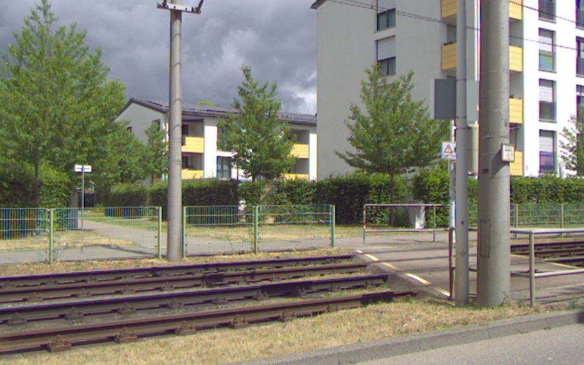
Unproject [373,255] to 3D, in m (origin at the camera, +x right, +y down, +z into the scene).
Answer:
(1.59, 1.43, 13.53)

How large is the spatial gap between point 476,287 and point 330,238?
970cm

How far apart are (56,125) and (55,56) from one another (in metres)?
6.01

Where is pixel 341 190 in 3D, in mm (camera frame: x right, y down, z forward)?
(2087, 348, 29100)

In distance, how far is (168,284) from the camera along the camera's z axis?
1011cm

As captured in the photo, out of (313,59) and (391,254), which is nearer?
(391,254)

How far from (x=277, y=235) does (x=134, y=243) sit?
564 centimetres

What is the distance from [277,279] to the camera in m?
10.1

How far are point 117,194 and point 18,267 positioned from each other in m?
36.0

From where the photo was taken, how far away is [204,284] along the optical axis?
30.2ft

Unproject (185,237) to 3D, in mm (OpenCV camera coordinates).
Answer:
(-2950, 1468, 17248)

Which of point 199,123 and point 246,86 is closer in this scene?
point 246,86

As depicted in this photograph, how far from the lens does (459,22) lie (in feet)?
27.8

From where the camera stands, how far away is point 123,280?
32.5 feet

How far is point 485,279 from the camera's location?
26.1 ft

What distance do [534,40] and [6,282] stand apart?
35748 millimetres

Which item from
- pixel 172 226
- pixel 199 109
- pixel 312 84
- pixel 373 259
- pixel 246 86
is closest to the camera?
pixel 373 259

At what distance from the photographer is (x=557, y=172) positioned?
1335 inches

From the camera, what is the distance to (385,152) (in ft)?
84.9

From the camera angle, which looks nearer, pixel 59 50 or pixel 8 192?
pixel 8 192

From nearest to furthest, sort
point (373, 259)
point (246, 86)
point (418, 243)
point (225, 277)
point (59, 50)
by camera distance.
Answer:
point (225, 277) < point (373, 259) < point (418, 243) < point (59, 50) < point (246, 86)

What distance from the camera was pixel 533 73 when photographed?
38.2m

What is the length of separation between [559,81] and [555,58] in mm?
1300
